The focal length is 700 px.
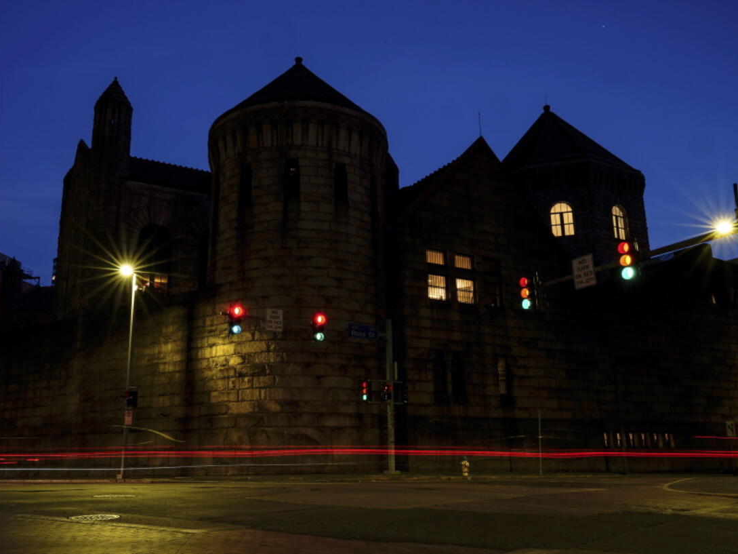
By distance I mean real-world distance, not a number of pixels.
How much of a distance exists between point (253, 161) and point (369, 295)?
8905mm

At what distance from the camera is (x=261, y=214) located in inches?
1329

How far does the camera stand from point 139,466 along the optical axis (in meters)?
34.3

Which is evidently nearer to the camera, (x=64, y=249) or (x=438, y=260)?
(x=438, y=260)

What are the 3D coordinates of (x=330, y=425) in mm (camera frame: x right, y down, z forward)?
(-1699, 6507, 30601)

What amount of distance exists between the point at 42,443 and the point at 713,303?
4551 centimetres

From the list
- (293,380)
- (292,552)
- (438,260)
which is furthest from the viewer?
(438,260)

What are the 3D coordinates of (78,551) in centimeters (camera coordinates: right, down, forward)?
(-326, 309, 780)

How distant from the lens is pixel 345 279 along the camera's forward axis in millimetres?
33048

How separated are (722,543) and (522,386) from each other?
29.4m

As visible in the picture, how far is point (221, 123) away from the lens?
36310mm

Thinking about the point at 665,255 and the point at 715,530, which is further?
the point at 665,255

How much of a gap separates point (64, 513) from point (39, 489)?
8590mm

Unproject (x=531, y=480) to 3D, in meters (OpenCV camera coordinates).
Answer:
(6.17, 7.71, 26.61)

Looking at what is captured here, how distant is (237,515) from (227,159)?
1057 inches

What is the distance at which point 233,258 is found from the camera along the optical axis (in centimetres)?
3395

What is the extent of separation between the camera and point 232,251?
34.1 meters

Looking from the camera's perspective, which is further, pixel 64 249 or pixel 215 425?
pixel 64 249

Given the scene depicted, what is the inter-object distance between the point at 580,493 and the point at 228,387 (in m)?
18.4

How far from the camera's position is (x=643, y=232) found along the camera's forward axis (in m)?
57.5

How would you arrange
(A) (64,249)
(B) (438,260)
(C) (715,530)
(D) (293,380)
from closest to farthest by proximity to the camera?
(C) (715,530) < (D) (293,380) < (B) (438,260) < (A) (64,249)

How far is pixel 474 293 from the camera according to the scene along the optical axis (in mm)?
38073

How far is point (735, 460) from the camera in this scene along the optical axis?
47714 millimetres
